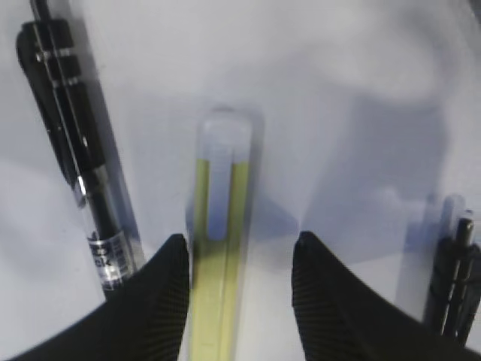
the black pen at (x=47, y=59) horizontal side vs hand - Left
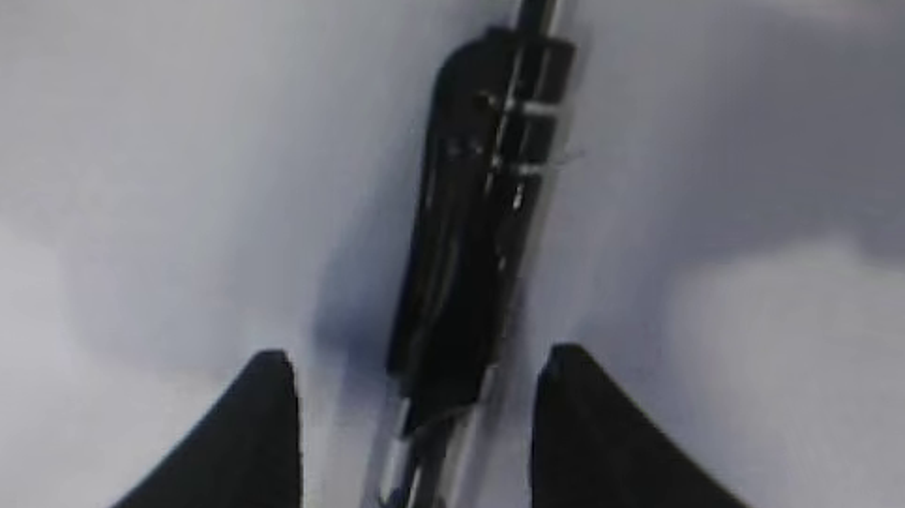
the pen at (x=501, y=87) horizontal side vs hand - Right
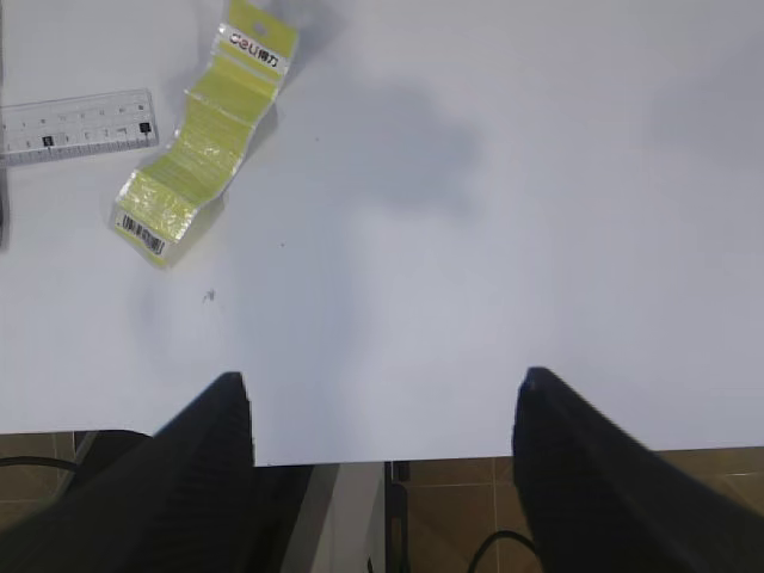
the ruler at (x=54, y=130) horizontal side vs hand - Left
